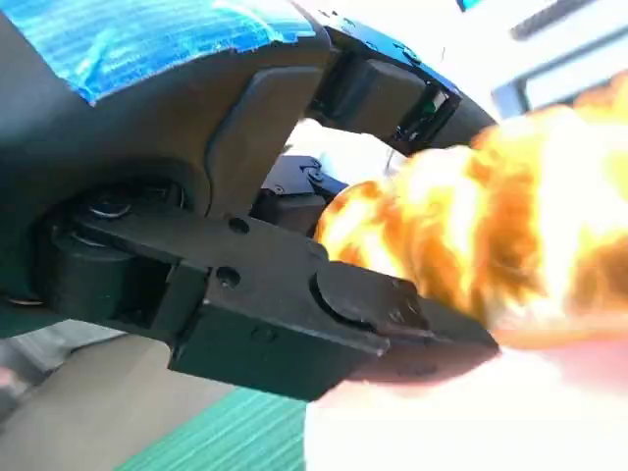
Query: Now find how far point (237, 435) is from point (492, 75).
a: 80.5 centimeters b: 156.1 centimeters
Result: a
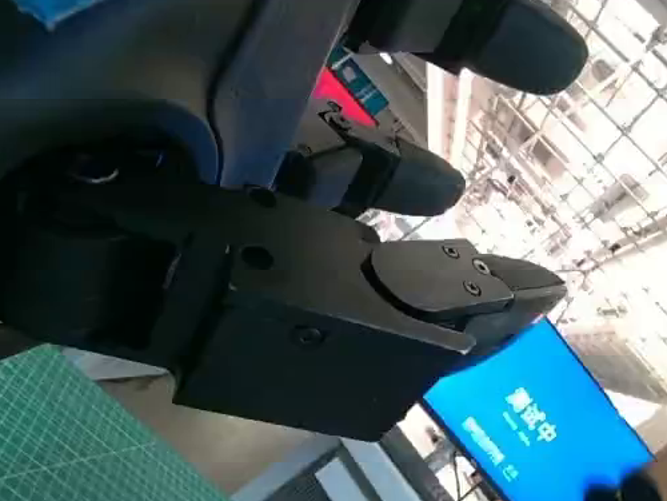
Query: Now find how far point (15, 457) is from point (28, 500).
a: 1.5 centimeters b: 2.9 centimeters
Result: b
